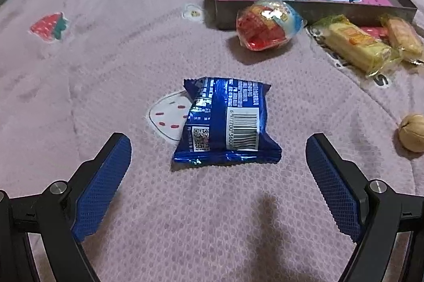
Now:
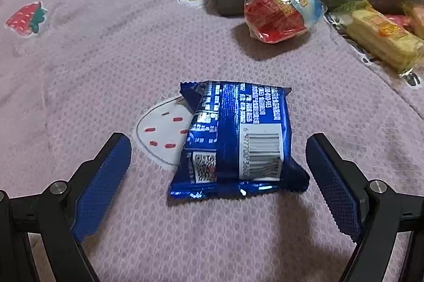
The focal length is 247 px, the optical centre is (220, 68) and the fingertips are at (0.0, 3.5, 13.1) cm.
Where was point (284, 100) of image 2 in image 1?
[264, 93]
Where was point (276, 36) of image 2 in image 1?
[261, 45]
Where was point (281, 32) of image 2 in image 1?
[265, 42]
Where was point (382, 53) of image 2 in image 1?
[353, 58]
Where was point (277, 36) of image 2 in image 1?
[261, 45]
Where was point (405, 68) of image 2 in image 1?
[371, 70]
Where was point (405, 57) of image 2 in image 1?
[371, 61]
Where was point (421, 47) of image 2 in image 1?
[386, 52]
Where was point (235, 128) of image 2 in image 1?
[224, 110]
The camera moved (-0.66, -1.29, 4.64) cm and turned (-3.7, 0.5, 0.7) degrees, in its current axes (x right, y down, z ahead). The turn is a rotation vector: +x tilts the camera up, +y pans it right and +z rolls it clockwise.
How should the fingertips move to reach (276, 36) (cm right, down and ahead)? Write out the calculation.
Same point in image 1: (261, 45)
Lens distortion: too large to triangulate
Depth ≈ 18.1 cm
Right of the camera = (x − centre x) × depth ÷ focal length = (276 − 220) × 18.1 ÷ 247 = 4.1 cm
Down from the camera = (y − centre y) × depth ÷ focal length = (36 − 68) × 18.1 ÷ 247 = -2.3 cm
From the fingertips = (right, down, depth) − fingertips = (4.1, -2.3, 18.1) − (0.0, 3.5, 13.1) = (4.1, -5.8, 5.0) cm
Would closing now pinch that exact spot? no
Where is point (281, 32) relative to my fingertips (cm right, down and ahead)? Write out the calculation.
Same point in image 1: (265, 42)
Lens distortion: too large to triangulate
Depth ≈ 18.1 cm
Right of the camera = (x − centre x) × depth ÷ focal length = (281 − 220) × 18.1 ÷ 247 = 4.5 cm
Down from the camera = (y − centre y) × depth ÷ focal length = (32 − 68) × 18.1 ÷ 247 = -2.6 cm
From the fingertips = (right, down, depth) − fingertips = (4.5, -2.6, 18.1) − (0.0, 3.5, 13.1) = (4.5, -6.1, 5.0) cm
Would closing now pinch that exact spot? no
